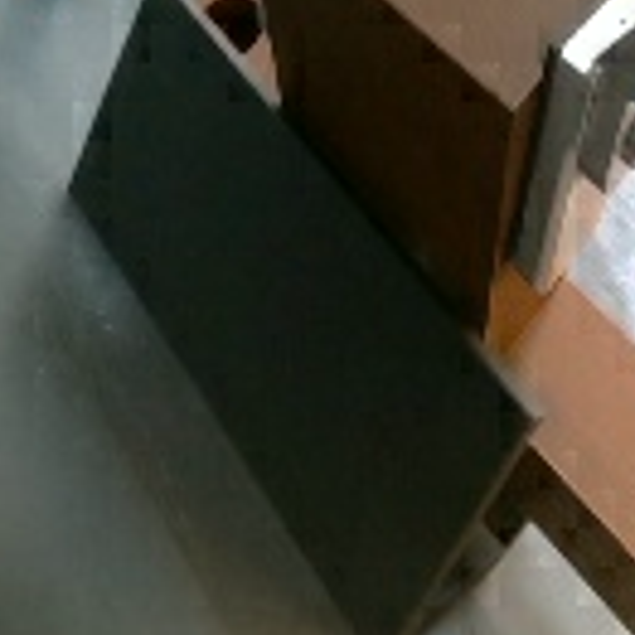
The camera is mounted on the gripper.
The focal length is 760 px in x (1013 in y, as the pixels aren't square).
Roughly how far is point [487, 438] from point [104, 448] in the actual scene? Reply in plain English.

distance from point [487, 438] to point [104, 448] is roughly 7.0cm

Roughly how far is point [462, 356] from point [579, 584] in the actual scene? Reply in plain English.

distance from point [462, 356] to point [579, 584] is roughly 11.4cm

Roughly how far is point [380, 487] from point [41, 259] in the actual scene? Reply in plain English.

distance from point [380, 487] to point [41, 259] is roughly 8.4cm

